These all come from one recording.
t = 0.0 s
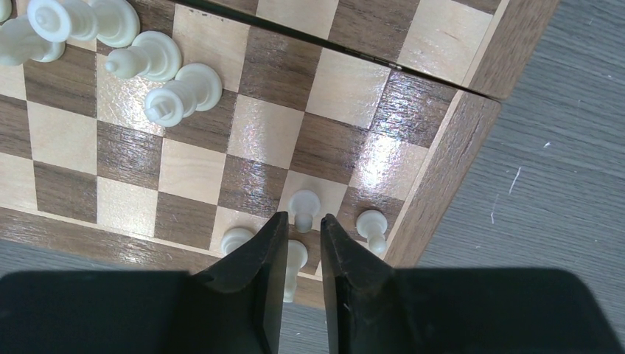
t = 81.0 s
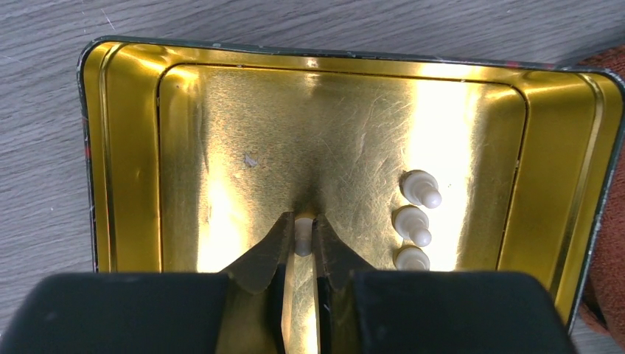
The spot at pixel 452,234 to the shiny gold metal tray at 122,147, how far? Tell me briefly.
The distance is about 5.9 inches.
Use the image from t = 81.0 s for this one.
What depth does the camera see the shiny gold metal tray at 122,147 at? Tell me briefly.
Roughly 4.9 inches from the viewpoint.
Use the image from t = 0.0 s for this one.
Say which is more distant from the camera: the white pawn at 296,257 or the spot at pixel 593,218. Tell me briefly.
The spot at pixel 593,218 lies farther out.
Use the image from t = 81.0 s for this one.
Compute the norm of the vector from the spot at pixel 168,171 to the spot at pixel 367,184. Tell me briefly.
They're about 3.8 inches apart.
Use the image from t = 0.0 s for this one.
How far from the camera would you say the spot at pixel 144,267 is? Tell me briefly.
About 7.2 inches.
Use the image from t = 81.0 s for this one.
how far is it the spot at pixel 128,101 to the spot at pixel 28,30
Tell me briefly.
~3.1 inches
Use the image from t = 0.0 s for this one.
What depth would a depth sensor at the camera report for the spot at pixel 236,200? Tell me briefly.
Maybe 6.4 inches.
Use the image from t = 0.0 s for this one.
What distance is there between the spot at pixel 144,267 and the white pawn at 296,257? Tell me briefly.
Best guess: 3.5 inches.
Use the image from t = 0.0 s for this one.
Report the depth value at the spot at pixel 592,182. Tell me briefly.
7.3 inches, roughly.
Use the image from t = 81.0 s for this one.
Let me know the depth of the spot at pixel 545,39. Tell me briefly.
Around 5.4 inches.
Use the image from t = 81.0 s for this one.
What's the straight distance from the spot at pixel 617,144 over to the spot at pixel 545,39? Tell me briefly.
roughly 2.7 inches
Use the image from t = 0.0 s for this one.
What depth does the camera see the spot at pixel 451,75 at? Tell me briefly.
That's 5.4 inches.
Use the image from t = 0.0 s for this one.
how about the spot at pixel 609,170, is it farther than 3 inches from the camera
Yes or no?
yes
